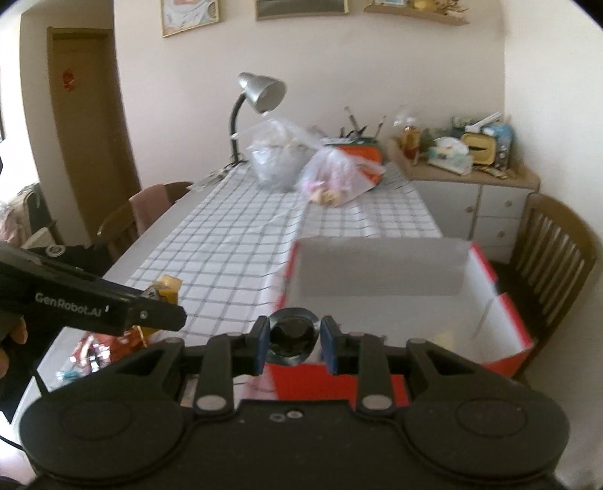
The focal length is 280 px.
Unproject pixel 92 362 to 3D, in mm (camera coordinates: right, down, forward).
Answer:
(-294, 153, 304)

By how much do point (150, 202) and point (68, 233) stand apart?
143.2 cm

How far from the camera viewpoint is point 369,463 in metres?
0.039

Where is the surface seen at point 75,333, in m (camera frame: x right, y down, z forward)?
(-0.430, 0.148, 0.405)

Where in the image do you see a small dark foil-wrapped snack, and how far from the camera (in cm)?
(292, 337), 13.7 cm

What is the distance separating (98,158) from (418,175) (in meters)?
2.501

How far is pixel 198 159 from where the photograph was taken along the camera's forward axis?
121.7cm

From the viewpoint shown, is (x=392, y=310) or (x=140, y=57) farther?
(x=140, y=57)

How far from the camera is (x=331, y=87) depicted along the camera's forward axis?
99.9 centimetres

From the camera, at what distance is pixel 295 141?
815 mm

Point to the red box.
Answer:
(505, 313)

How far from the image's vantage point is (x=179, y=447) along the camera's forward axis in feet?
0.134

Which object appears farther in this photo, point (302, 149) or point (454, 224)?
point (454, 224)

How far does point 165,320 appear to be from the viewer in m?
0.156

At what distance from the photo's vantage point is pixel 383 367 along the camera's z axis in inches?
2.80

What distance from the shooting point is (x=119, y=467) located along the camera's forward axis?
3.1 cm

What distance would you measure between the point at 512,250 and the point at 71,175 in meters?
2.888

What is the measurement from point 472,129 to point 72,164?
2647 mm

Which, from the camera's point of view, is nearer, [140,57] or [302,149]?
[302,149]
